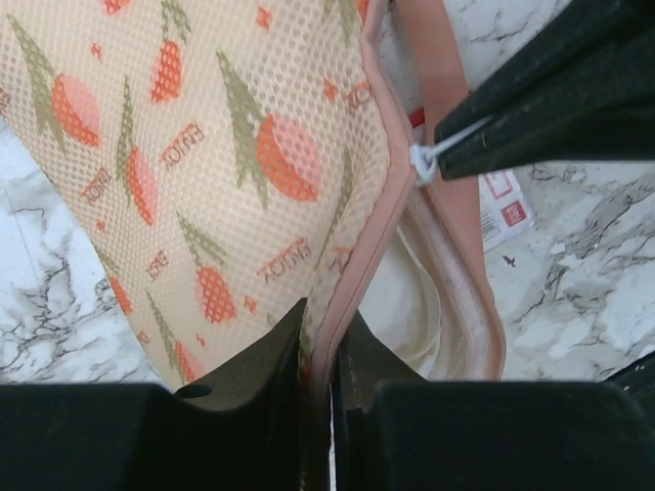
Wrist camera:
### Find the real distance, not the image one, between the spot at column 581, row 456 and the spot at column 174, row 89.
My estimate is 16.0cm.

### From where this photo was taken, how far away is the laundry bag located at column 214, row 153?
Estimated at 15.2cm.

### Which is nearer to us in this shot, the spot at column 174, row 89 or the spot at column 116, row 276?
Pretty sure it's the spot at column 174, row 89.

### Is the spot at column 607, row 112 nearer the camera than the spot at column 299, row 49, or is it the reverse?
The spot at column 607, row 112 sits closer.

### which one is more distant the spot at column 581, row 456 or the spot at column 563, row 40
I think the spot at column 563, row 40.

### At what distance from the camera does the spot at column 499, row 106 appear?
Roughly 9.8cm.

